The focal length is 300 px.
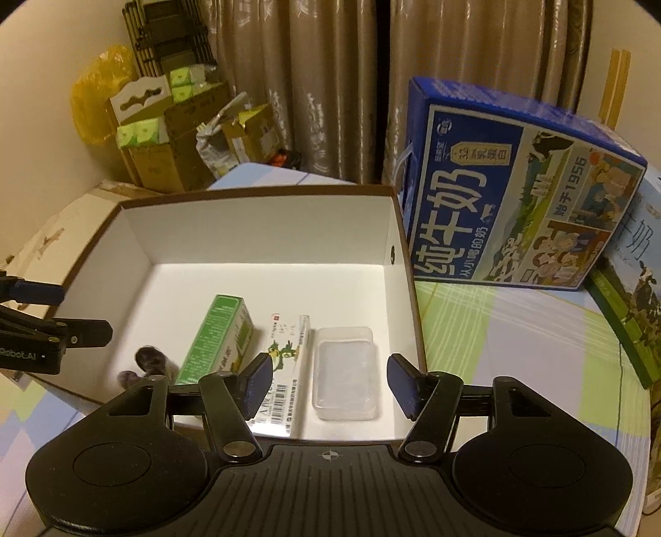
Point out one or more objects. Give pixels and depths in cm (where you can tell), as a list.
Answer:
- blue milk carton case (512, 215): 27.5 cm
- scrunchie (147, 364): 26.6 cm
- green carton (218, 338): 26.1 cm
- clear case (345, 379)

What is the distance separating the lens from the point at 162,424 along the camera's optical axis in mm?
60

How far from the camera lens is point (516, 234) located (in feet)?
0.960

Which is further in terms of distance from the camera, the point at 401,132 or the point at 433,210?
the point at 401,132

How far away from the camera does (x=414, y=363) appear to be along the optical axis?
0.196 meters

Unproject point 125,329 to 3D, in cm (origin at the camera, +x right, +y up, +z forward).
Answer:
(-26.3, -5.5, 33.4)

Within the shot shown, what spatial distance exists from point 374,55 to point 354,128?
1.237 ft

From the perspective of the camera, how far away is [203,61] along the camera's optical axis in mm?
1345

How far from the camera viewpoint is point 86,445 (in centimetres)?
4.6

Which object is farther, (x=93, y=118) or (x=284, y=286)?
(x=93, y=118)

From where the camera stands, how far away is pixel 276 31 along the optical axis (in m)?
1.086

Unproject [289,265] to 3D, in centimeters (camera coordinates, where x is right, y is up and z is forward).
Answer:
(-5.1, 2.6, 39.2)

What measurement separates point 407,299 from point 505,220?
0.156 m

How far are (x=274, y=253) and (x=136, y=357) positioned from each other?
0.206 meters

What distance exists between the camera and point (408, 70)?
995 mm

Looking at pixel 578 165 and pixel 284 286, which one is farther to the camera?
pixel 284 286

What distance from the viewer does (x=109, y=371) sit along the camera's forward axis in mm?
292

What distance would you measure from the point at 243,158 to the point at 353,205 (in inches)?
31.18
